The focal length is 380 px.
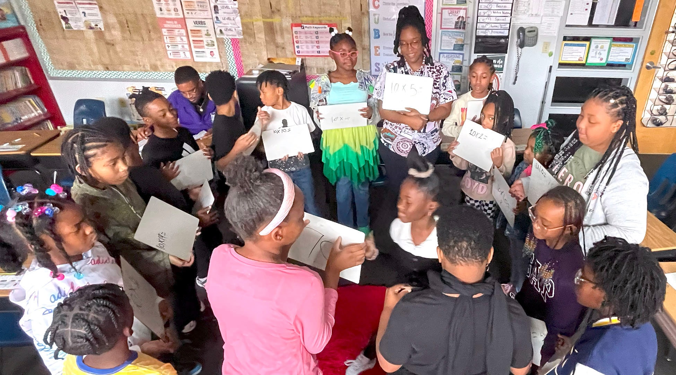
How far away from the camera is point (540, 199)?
1.72 m

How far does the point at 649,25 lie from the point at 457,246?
16.6 feet

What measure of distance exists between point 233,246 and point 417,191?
0.99 metres

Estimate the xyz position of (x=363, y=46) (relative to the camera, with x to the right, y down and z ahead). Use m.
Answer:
(0.33, -1.81, 4.89)

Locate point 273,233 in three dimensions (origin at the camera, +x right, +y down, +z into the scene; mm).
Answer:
(-217, 155, 1276)

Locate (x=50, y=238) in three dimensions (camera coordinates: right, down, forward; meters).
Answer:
(-1.13, 0.20, 1.50)

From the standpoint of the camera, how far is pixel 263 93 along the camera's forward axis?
264 cm

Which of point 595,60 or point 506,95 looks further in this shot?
point 595,60

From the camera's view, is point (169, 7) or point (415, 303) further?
point (169, 7)

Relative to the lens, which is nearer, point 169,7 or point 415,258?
point 415,258

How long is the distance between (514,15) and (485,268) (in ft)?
14.3

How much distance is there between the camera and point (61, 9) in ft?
16.6

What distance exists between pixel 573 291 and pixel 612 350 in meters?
0.35

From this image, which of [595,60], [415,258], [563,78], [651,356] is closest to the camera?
[651,356]

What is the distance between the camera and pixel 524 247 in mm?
2094

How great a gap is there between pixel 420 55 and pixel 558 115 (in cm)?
388

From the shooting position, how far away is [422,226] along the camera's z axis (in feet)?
6.61

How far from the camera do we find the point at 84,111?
15.2ft

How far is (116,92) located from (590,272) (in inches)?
237

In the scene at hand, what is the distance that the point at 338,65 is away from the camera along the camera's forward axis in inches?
108

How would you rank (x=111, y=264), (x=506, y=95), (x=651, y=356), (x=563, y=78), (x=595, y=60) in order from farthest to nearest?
(x=563, y=78), (x=595, y=60), (x=506, y=95), (x=111, y=264), (x=651, y=356)

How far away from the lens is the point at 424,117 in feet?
8.73

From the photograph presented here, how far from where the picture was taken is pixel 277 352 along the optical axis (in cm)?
131
